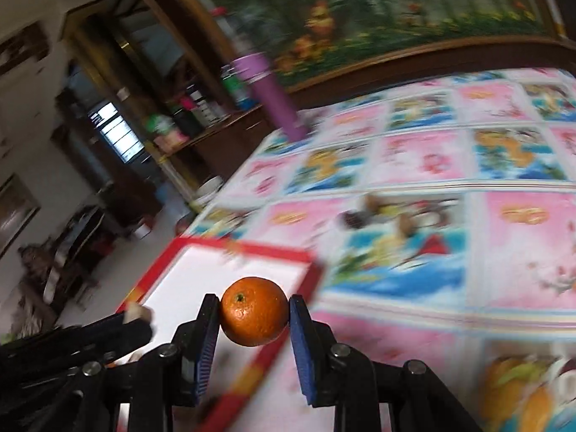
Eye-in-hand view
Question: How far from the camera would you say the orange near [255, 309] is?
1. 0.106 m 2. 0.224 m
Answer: 1

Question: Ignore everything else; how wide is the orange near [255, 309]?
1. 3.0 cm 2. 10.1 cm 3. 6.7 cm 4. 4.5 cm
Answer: 1

